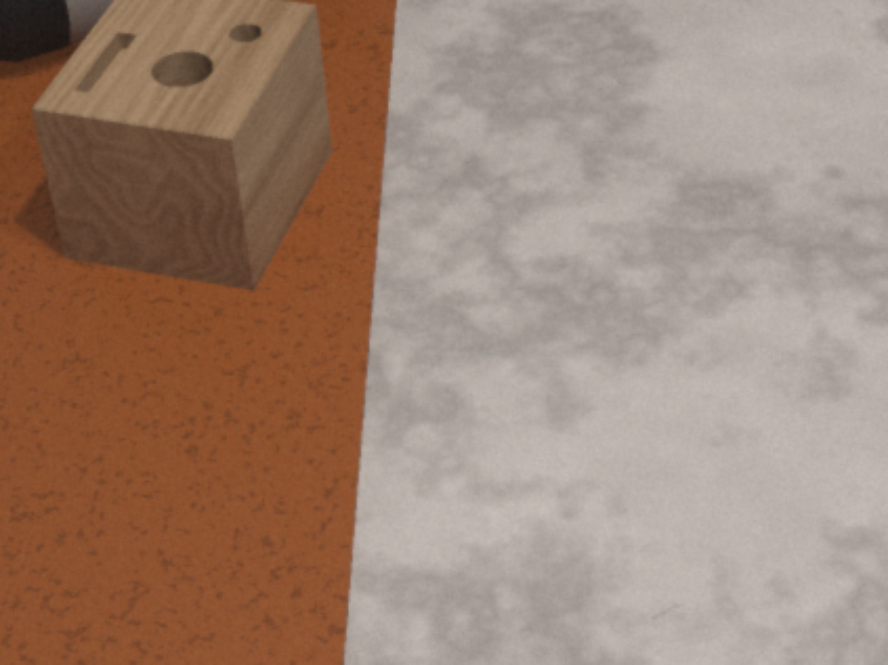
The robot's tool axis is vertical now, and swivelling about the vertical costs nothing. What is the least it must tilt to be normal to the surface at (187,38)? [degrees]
0

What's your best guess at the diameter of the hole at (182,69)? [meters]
0.016

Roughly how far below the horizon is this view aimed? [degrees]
43

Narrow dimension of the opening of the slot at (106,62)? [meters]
0.006

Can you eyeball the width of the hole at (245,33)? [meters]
0.009

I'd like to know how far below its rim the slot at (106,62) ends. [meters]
0.005

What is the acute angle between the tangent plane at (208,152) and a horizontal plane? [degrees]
90

